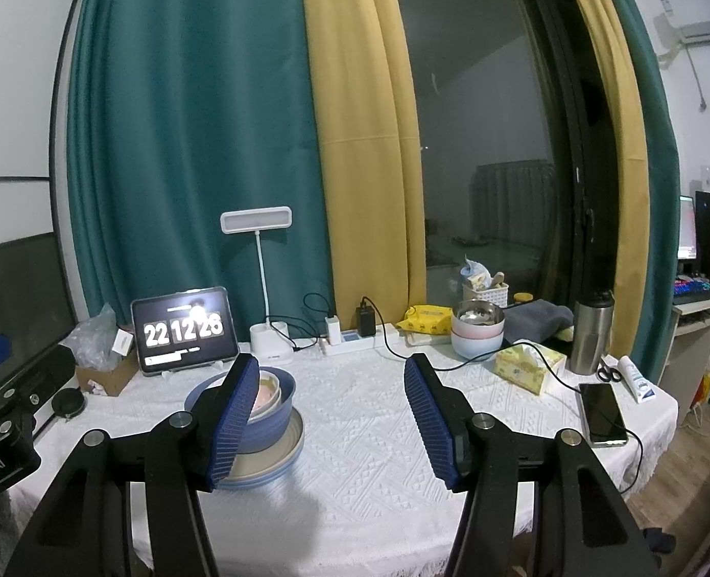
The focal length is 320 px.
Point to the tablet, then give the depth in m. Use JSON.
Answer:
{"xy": [184, 330], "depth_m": 0.653}

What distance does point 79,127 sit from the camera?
0.459 meters

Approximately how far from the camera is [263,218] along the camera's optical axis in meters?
0.638

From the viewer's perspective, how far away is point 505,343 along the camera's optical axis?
2.052ft

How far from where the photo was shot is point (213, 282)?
2.458 ft

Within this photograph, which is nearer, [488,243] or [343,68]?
[343,68]

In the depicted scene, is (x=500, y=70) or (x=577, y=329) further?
(x=500, y=70)

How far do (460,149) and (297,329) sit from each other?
0.923 meters

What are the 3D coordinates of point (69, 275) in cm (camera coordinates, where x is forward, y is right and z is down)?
(51.8, -67.6, -2.2)

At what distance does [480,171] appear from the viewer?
3.811 ft

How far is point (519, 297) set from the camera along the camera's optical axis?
0.778 meters

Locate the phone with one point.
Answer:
(604, 414)

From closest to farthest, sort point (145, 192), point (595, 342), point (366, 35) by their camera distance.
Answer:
point (595, 342), point (366, 35), point (145, 192)

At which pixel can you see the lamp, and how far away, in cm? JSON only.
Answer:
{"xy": [269, 341], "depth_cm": 71.1}

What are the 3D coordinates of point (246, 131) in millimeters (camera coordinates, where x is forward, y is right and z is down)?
(621, -241, -357)

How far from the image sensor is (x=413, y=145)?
650 mm

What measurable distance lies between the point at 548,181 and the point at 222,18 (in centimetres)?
142.8

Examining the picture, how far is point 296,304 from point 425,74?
0.988 meters

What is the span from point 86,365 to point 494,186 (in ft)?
4.880

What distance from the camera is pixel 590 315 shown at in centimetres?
45.4
